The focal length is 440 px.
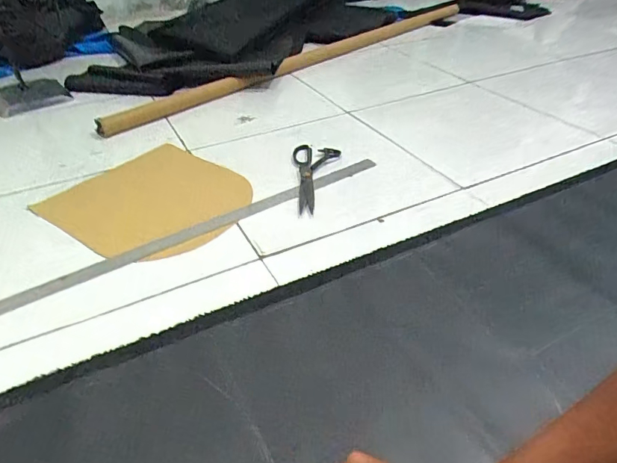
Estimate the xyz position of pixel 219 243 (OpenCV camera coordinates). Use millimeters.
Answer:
(-136, 18, 683)

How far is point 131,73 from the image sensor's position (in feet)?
3.698

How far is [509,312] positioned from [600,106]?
4.394ft

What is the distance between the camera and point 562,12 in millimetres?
2091

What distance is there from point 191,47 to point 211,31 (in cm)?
102.4

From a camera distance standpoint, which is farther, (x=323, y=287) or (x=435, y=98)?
(x=435, y=98)

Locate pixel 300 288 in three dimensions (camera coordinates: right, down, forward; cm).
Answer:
(-1.1, 7.8, 60.3)

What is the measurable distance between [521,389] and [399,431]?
0.150 metres

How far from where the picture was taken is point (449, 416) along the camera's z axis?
472 mm

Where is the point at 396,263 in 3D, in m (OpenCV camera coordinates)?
(0.128, 0.046, 0.647)

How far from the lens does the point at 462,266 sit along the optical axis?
2.118ft

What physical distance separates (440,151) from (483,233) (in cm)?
76.8

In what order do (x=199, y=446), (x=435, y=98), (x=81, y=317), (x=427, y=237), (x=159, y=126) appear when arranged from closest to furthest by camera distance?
(x=199, y=446)
(x=81, y=317)
(x=427, y=237)
(x=159, y=126)
(x=435, y=98)

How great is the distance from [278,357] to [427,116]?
0.948 metres

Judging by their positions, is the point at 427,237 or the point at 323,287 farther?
the point at 427,237

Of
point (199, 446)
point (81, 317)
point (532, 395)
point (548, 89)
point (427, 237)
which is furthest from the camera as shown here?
point (548, 89)

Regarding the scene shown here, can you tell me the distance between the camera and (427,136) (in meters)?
1.319

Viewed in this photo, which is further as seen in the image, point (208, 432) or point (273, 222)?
point (273, 222)

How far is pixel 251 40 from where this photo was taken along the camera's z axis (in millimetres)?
2442

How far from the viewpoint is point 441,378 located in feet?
1.681

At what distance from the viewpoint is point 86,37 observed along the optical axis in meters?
1.396

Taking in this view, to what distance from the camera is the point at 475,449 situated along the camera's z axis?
43.8 centimetres

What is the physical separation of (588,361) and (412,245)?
267 mm
